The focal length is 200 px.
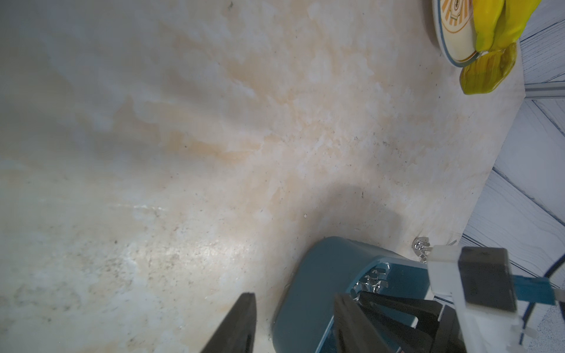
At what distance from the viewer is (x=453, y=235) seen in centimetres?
56.2

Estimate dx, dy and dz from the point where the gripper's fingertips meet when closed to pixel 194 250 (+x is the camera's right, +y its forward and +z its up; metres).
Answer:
(-0.068, 0.050, 0.004)

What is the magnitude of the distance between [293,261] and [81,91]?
195 millimetres

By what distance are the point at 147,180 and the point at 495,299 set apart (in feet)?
0.757

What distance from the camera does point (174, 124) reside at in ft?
0.381

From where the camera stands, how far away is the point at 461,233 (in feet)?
1.992

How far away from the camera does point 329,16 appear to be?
0.151m

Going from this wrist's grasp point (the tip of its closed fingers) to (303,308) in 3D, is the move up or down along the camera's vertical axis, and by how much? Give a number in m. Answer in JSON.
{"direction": "down", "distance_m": 0.054}

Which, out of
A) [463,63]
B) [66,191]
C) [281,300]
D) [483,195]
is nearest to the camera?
[66,191]

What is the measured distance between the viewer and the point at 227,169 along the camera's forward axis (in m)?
0.142

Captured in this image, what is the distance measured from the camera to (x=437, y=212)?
0.420 meters

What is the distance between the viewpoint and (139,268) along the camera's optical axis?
0.421ft

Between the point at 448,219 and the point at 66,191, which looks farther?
the point at 448,219

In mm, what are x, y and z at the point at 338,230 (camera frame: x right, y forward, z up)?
(61, 237, -52)

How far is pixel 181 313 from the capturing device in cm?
15.4

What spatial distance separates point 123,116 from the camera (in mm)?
103

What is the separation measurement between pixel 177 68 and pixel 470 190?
0.689 metres

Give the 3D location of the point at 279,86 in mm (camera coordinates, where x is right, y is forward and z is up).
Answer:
(-6, 145, 67)

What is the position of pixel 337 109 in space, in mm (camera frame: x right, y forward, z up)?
(46, 182, 64)

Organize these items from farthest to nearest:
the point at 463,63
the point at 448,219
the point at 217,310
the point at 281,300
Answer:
the point at 448,219, the point at 463,63, the point at 281,300, the point at 217,310

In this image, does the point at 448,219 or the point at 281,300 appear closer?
the point at 281,300

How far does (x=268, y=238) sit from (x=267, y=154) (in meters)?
0.072

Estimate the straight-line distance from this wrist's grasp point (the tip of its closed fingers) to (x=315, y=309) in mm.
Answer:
87

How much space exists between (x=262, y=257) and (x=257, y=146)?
0.096 meters

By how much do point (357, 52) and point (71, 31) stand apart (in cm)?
18.7

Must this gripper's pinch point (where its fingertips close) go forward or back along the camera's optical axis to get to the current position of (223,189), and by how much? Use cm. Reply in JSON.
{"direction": "forward", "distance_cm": 4.9}

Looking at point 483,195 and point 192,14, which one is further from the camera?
point 483,195
